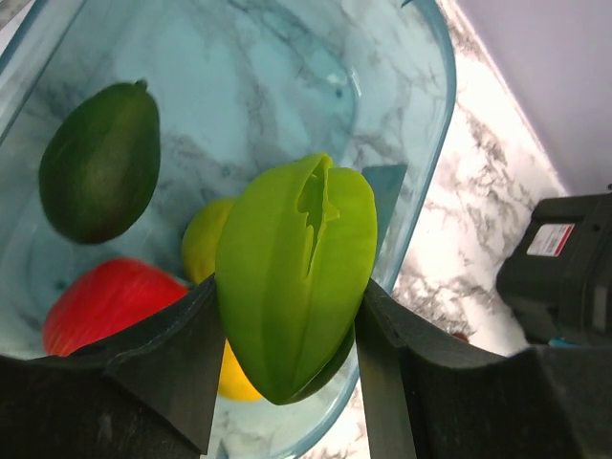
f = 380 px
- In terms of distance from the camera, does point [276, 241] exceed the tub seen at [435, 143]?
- No
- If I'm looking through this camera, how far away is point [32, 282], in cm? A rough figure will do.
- Approximately 23 cm
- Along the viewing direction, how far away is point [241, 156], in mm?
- Approximately 297 mm
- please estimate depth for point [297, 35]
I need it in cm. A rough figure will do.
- Approximately 32 cm
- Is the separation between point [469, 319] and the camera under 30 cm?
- No
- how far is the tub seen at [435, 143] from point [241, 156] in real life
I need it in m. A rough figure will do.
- Approximately 0.15 m
